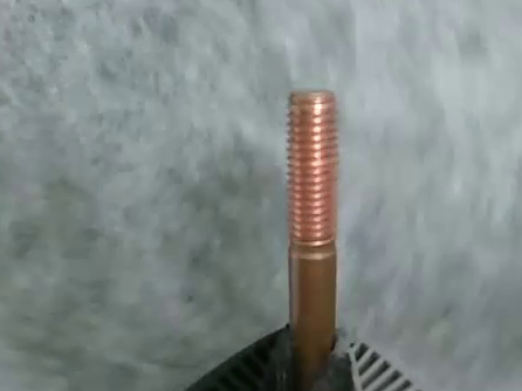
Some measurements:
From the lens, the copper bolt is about 3.9 inches away.
